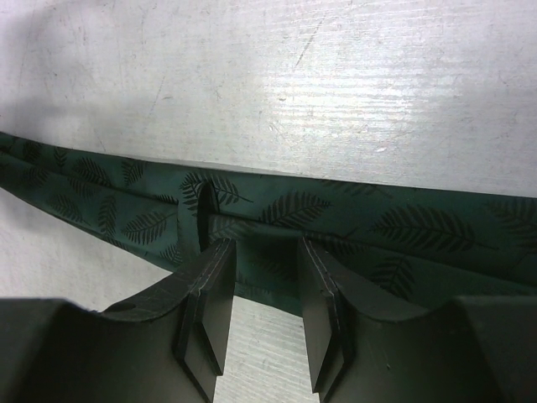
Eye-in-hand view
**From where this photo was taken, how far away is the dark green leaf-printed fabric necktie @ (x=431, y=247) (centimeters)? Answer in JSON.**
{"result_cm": 12.1}

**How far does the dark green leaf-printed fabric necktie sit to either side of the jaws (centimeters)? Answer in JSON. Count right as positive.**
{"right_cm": 6.4}

